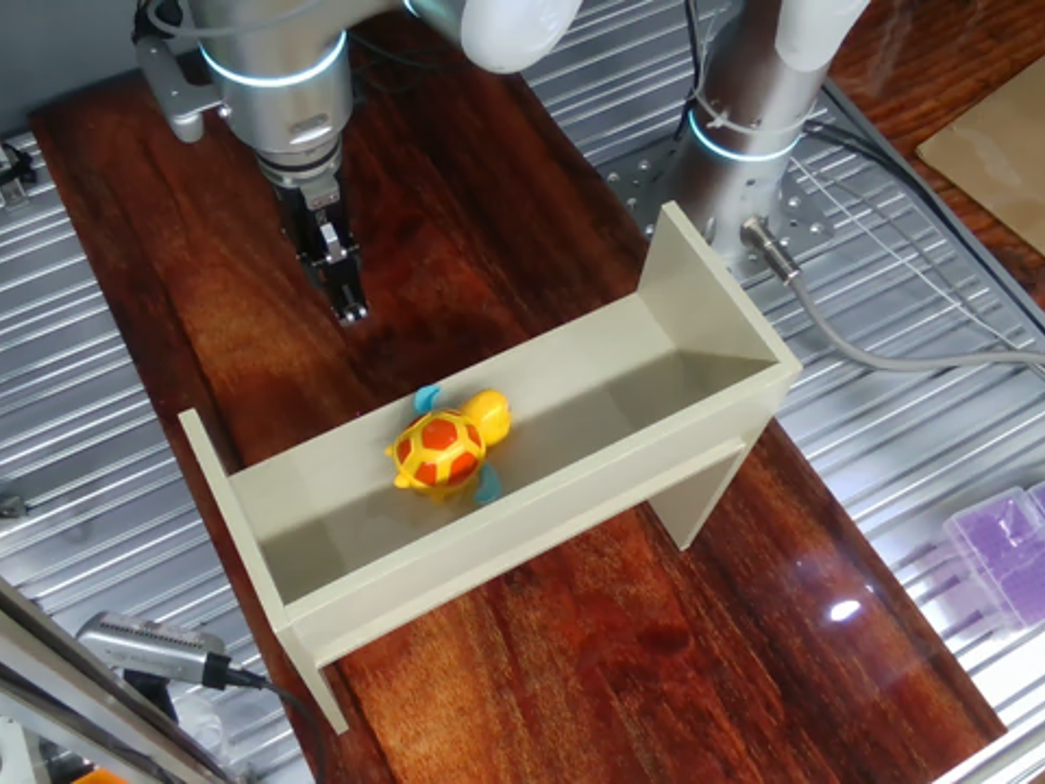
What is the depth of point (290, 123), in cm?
71.3
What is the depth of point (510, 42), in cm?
63.0
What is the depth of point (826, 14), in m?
0.896
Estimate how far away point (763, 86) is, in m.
0.986
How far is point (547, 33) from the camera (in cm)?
64.9
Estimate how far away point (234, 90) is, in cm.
69.4
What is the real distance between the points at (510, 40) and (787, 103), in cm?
47.8
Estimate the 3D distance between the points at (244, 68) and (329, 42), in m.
0.060
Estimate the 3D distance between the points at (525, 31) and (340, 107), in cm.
16.9
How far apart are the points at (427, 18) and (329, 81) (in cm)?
9.2
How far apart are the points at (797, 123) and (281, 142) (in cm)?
57.8
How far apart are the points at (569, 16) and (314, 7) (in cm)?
16.4
